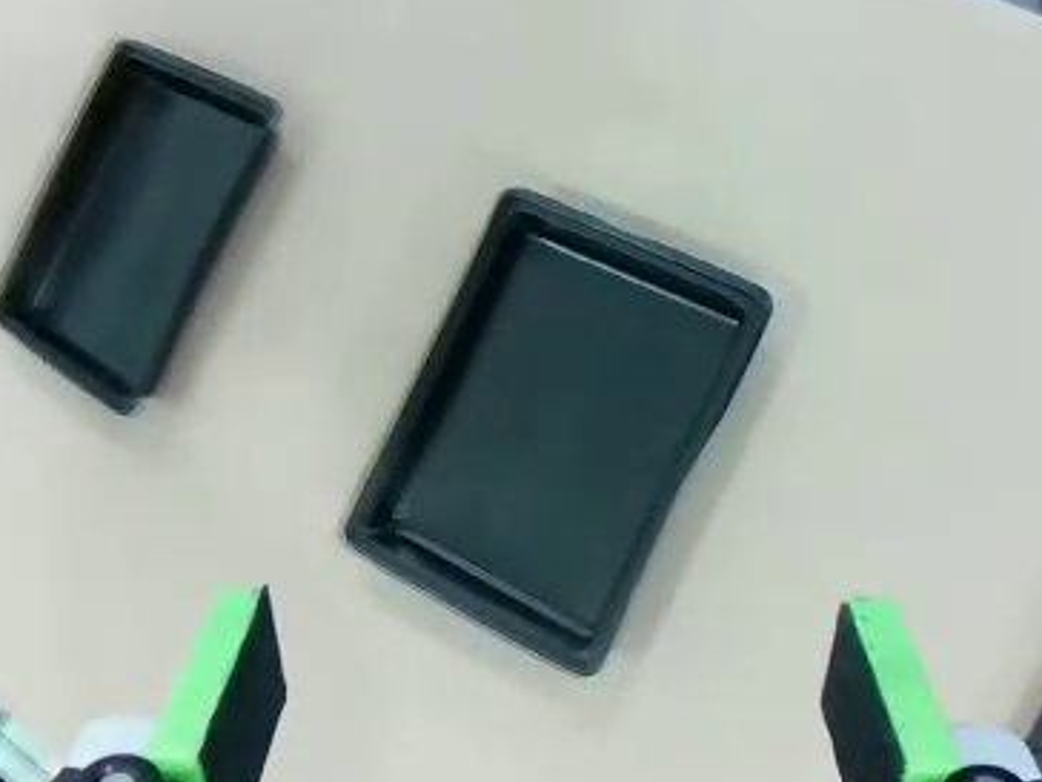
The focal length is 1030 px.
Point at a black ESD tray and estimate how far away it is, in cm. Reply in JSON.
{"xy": [591, 350], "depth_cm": 49.1}
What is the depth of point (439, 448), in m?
0.503
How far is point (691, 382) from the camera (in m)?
0.475
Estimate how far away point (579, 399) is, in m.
0.489
